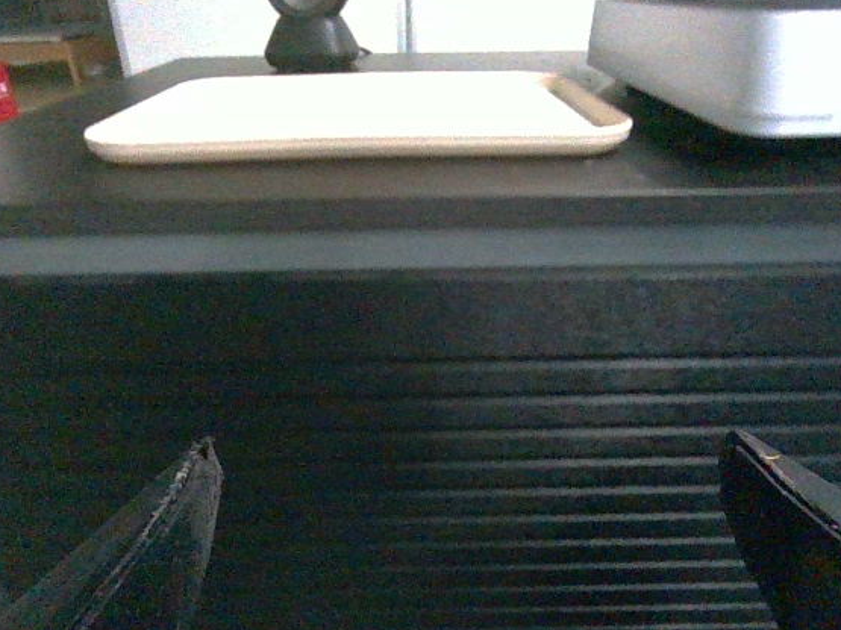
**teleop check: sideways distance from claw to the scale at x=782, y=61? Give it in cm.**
Right by 16.0 cm.

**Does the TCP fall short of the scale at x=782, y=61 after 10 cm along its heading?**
Yes.

